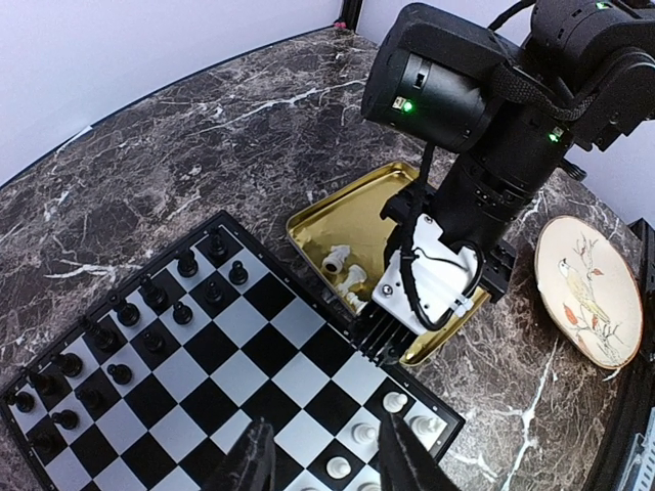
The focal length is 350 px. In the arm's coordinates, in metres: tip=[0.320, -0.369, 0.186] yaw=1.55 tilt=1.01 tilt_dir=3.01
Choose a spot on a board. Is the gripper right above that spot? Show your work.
Board: at (236, 349)
Where the gripper would land: (288, 444)
Error right in the picture ≈ -0.041 m
Error up in the picture ≈ 0.069 m
Picture right, in the arm's axes = (cos(yaw), sin(yaw)) = (cos(1.55), sin(1.55)) = (0.021, 1.000)
Picture up, in the arm's axes = (-sin(yaw), cos(yaw)) = (-1.000, 0.021)
Move = error right · picture right + error up · picture up = -0.041 · (0.021, 1.000) + 0.069 · (-1.000, 0.021) = (-0.070, -0.040) m
New position = tip + move = (0.320, -0.369) + (-0.070, -0.040) = (0.250, -0.409) m
Distance to move = √((-0.070)² + (-0.040)²) = 0.081 m
Lined up (within 0.02 m)? 0.081 ≥ 0.02, so no
